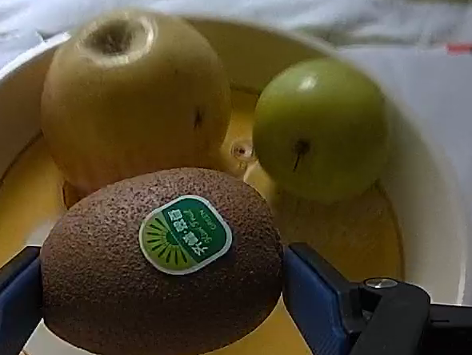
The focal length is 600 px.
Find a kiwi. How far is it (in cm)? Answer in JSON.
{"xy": [160, 260], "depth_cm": 12.7}
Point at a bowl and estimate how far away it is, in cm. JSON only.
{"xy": [433, 175], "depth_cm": 21.4}
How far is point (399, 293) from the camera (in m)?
0.098
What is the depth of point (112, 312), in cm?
12.6
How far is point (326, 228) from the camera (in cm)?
22.4
